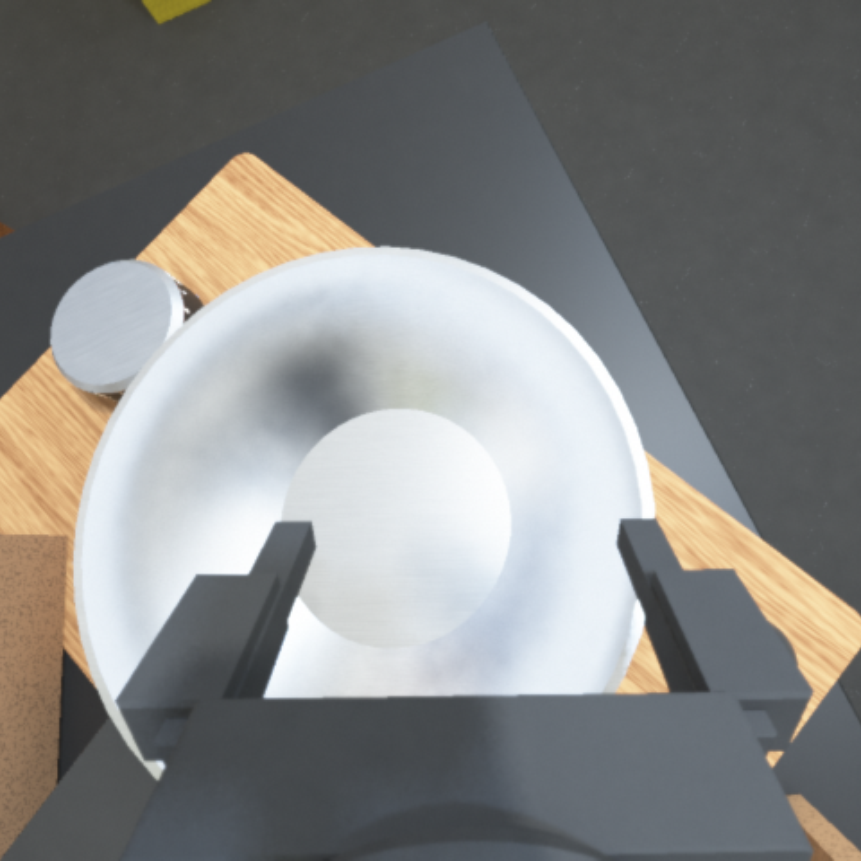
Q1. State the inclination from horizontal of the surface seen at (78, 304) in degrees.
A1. 0 degrees

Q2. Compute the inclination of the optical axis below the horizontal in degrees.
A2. 73 degrees

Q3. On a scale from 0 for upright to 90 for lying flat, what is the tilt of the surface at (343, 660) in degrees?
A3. 54 degrees

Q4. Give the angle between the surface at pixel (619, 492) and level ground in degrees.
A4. 66 degrees

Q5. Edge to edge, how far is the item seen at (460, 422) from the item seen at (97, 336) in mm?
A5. 43 millimeters

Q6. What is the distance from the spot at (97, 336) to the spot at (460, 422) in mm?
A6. 218 millimeters

